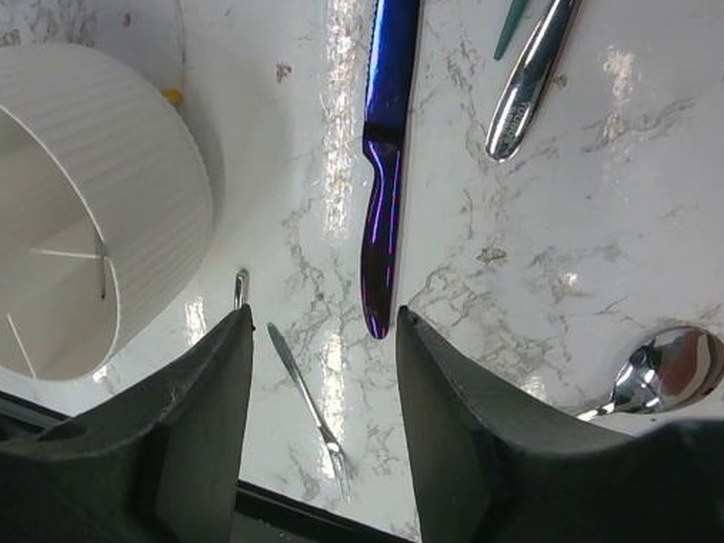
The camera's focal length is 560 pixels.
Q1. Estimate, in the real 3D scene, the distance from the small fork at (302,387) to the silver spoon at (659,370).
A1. I get 19.3 cm.

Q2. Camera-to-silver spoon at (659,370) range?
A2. About 26.3 cm from the camera.

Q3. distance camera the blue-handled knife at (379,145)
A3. 24.8 cm.

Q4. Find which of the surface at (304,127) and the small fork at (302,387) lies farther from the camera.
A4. The small fork at (302,387) is more distant.

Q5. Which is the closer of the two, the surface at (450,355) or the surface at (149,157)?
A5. It's the surface at (450,355).

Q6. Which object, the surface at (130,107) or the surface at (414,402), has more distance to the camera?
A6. The surface at (130,107) lies farther out.

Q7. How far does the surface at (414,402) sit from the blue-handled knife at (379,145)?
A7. My estimate is 15.4 cm.

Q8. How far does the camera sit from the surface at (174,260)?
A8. Around 24.9 cm.

